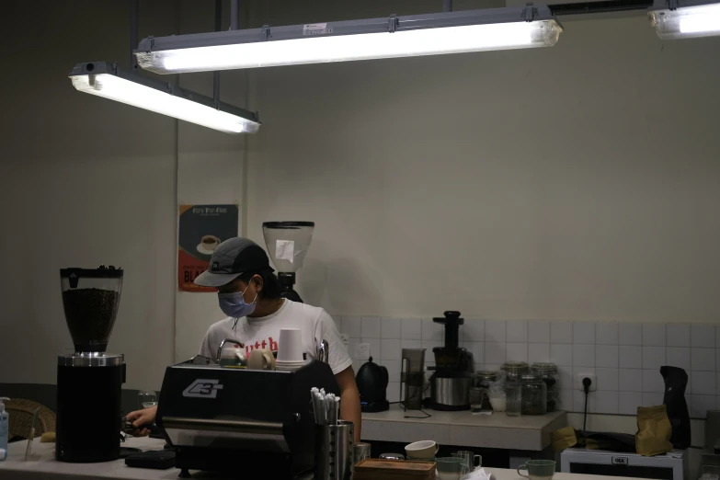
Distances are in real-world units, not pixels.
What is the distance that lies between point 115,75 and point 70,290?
3.19ft

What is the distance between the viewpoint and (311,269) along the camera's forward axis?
5.43 metres

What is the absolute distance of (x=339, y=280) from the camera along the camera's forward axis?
5367mm

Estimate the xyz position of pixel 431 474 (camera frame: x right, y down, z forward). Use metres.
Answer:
(0.21, 0.70, 2.54)

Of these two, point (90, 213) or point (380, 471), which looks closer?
point (380, 471)

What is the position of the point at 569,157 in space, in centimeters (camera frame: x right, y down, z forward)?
(121, -47, 491)

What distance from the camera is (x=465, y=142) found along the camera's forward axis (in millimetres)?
5133

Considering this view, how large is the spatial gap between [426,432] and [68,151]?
11.1 feet

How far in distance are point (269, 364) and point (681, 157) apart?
9.73ft

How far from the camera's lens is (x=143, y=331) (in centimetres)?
579

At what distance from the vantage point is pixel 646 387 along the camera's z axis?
15.4ft

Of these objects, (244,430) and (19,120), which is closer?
(244,430)

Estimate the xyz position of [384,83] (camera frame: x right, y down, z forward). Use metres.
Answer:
(0.15, -0.98, 5.33)

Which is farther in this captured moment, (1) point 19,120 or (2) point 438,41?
(1) point 19,120

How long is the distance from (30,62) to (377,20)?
13.4ft

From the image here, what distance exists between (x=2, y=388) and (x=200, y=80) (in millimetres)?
2582

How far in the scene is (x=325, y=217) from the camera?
5.42 metres

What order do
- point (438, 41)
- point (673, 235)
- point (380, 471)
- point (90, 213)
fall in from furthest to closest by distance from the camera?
point (90, 213) → point (673, 235) → point (438, 41) → point (380, 471)

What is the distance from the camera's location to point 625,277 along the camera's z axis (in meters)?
4.79

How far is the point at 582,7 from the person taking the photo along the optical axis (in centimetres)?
317

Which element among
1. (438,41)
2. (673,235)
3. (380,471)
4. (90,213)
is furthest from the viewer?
(90,213)

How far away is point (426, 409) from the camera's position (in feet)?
15.8

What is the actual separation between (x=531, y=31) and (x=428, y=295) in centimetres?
248
